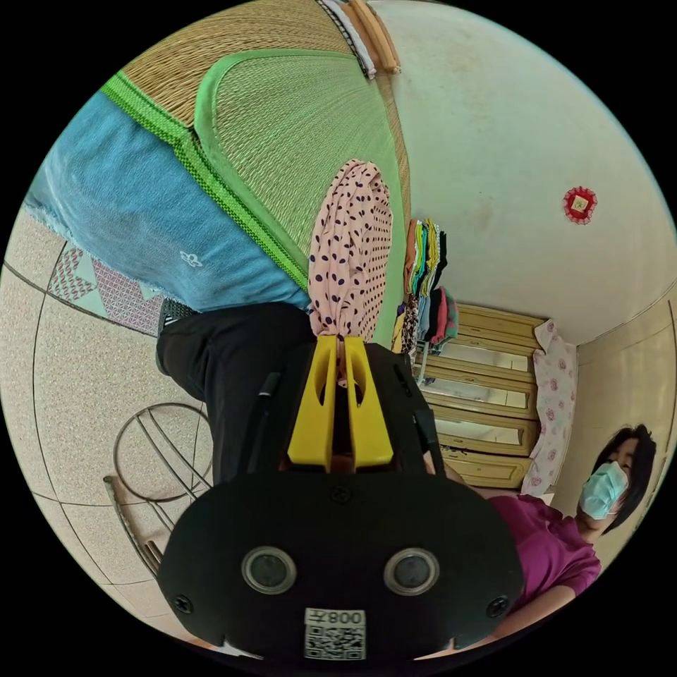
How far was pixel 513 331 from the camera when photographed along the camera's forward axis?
6.982 feet

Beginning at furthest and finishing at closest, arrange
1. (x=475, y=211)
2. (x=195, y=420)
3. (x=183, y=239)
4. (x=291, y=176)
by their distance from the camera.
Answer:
1. (x=475, y=211)
2. (x=195, y=420)
3. (x=291, y=176)
4. (x=183, y=239)

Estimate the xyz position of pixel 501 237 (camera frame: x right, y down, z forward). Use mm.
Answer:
(1407, -953, 1270)

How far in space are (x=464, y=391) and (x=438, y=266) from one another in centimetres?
178.6

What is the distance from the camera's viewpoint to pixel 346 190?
28.3 centimetres

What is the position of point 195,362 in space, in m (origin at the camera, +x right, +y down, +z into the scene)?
(-0.232, 0.028, 0.261)

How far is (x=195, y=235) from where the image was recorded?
149 millimetres

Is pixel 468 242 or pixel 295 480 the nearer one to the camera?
pixel 295 480

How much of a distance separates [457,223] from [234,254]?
1854 millimetres

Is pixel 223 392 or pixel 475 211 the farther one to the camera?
pixel 475 211

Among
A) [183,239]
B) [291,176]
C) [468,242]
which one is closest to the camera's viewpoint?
[183,239]

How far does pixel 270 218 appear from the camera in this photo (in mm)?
185

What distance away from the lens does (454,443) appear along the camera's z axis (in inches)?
81.35

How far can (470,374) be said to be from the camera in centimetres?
224.6

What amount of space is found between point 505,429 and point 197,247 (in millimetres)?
3102

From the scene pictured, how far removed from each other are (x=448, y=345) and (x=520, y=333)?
3.623ft

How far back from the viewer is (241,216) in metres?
0.156

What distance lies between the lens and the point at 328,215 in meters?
0.265

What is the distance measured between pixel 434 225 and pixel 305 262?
1572 millimetres

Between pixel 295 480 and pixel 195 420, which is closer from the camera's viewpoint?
pixel 295 480

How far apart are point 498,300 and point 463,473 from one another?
2.291 m

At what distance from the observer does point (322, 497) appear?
0.047m

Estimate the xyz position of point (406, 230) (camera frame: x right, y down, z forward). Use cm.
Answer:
(47.3, -85.0, 129.2)
